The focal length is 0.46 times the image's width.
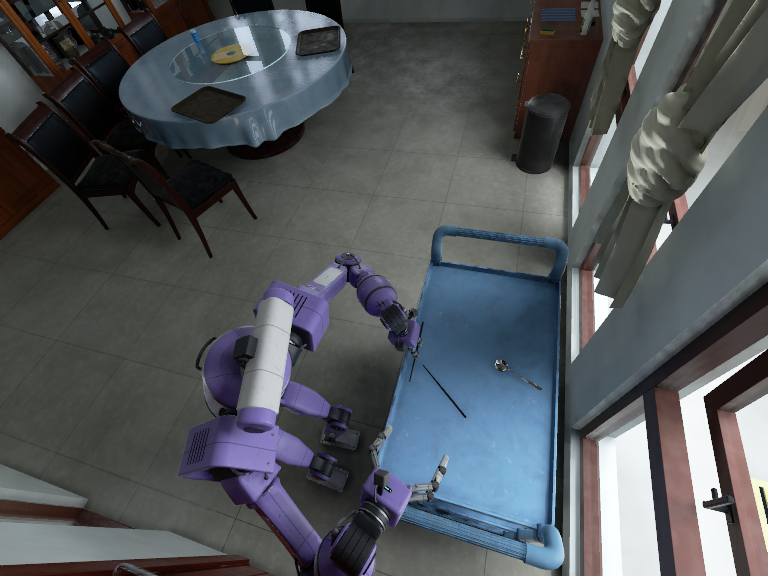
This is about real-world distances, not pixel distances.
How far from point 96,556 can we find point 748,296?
191.9 centimetres

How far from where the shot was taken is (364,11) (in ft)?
16.838

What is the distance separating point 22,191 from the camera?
11.338 feet

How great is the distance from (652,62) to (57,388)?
3768 millimetres

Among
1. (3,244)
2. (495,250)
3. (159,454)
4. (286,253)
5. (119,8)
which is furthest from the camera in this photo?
(119,8)

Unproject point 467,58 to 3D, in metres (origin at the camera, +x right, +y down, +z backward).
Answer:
(0.978, -2.687, -4.333)

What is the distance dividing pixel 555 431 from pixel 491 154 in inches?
106.38

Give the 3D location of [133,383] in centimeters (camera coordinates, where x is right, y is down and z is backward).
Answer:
(-161.2, 61.5, -238.1)

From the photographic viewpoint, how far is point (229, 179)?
9.090 ft

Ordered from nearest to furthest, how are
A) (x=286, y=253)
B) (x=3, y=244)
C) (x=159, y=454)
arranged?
1. (x=159, y=454)
2. (x=286, y=253)
3. (x=3, y=244)

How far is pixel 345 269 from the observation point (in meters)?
1.334

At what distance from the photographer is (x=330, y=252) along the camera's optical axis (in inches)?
111.73

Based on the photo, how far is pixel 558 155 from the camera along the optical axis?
3.187 meters

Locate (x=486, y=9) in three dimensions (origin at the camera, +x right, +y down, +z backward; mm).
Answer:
(1311, -3561, -4731)

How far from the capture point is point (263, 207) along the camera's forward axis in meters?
3.221

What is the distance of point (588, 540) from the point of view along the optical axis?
1.549 meters

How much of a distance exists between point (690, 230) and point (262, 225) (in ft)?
9.184

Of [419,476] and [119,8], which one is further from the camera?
[119,8]

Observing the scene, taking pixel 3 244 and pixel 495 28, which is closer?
pixel 3 244

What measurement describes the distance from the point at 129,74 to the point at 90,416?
9.508 feet

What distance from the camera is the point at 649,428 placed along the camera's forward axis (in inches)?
46.60

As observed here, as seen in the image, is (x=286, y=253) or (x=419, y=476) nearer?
(x=419, y=476)

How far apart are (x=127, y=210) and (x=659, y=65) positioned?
397.1 centimetres
